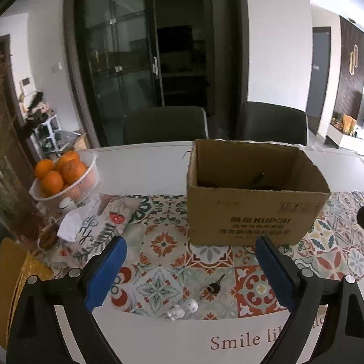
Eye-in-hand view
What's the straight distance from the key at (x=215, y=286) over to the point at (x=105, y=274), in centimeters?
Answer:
23.8 cm
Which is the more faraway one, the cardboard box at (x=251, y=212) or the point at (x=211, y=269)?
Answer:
the point at (x=211, y=269)
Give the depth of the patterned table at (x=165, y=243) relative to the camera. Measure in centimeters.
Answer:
33.3 cm
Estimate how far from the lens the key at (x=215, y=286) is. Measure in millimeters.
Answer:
252 mm
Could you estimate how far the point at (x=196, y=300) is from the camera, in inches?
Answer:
9.4 in
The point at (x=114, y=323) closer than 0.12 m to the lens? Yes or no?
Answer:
no
